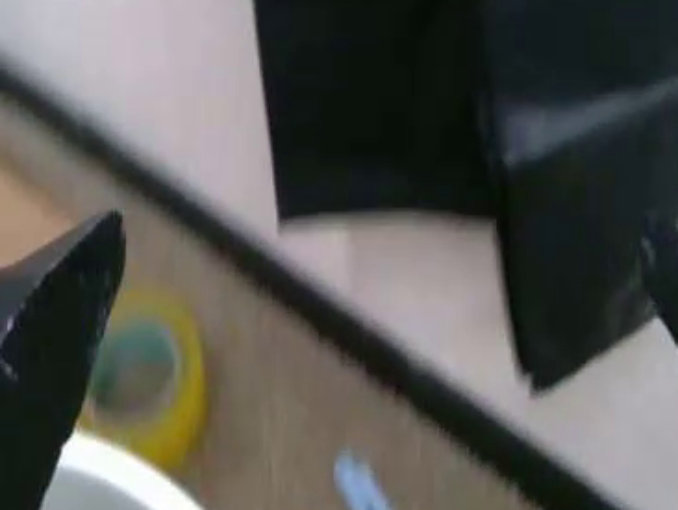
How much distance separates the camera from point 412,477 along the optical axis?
516mm

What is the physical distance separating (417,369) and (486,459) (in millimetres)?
80

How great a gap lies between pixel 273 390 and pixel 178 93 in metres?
0.215

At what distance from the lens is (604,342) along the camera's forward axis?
33.0 cm

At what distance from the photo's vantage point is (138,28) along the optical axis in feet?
1.647

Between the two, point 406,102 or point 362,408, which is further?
point 362,408

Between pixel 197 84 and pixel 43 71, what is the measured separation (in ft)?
0.819

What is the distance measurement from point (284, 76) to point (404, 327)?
0.237m

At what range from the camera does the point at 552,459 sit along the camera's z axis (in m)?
0.479

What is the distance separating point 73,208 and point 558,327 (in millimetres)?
520

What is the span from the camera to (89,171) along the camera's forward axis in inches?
25.94

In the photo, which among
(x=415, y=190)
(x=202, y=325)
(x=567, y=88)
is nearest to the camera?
(x=567, y=88)

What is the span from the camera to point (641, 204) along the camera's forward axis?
28.3 centimetres

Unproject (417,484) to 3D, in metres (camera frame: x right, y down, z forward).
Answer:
(0.064, 0.144, 0.514)

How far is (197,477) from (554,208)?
1.170 feet

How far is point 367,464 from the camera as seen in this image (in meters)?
0.519

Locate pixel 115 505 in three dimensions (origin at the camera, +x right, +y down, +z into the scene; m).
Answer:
(-0.088, 0.073, 0.233)

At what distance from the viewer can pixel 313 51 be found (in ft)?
0.976

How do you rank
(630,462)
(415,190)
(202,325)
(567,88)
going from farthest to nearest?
(202,325) → (630,462) → (415,190) → (567,88)

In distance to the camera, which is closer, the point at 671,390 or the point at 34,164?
the point at 671,390

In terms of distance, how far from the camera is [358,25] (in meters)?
0.282

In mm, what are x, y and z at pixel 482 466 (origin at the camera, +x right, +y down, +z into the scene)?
(120, 134, 522)

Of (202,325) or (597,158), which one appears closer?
(597,158)
